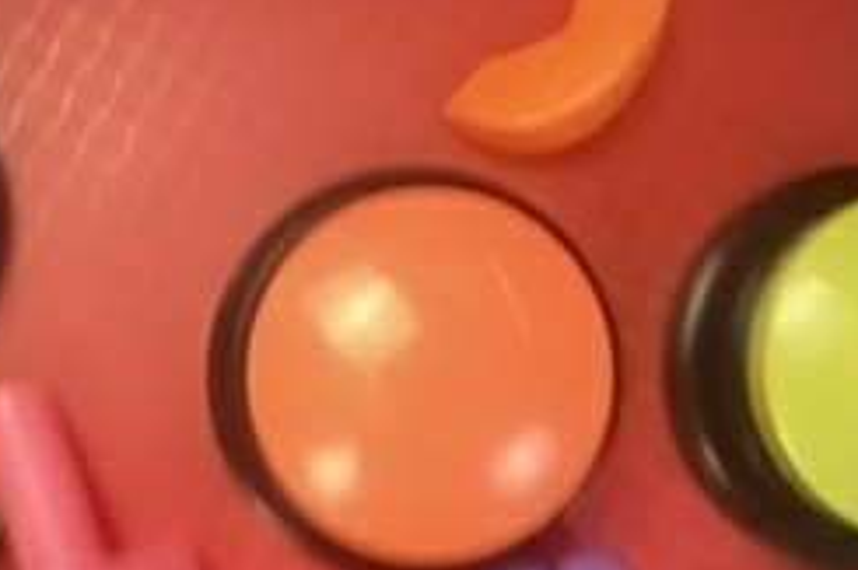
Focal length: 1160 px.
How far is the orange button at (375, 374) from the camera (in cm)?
23.0
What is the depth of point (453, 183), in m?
0.234
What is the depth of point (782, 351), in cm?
22.5
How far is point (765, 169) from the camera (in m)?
0.259
